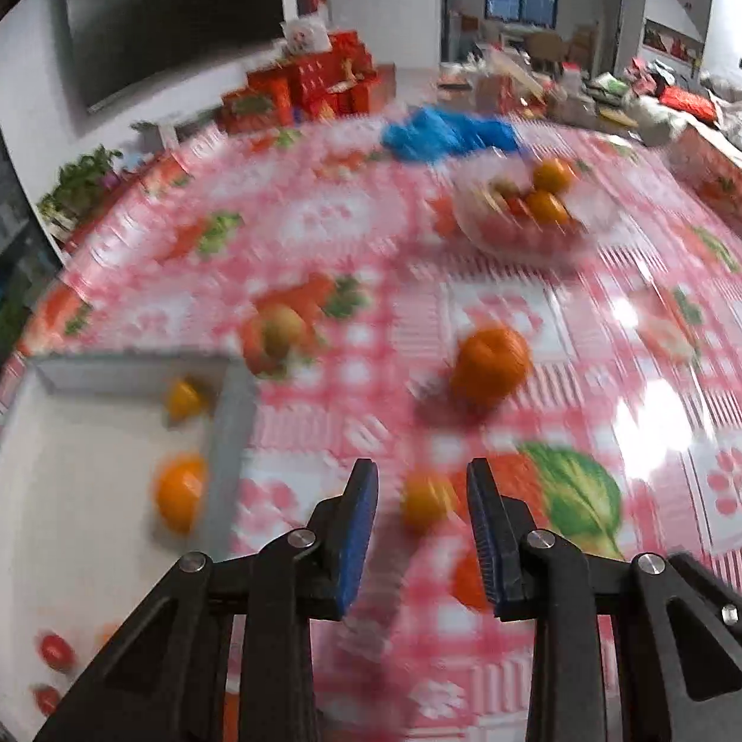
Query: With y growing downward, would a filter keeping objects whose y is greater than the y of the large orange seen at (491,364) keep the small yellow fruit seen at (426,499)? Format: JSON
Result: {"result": "yes"}
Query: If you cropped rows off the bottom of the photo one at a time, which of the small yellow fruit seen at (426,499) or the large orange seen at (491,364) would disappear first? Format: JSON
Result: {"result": "the small yellow fruit"}
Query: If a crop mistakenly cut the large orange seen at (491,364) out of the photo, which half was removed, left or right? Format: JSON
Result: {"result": "right"}
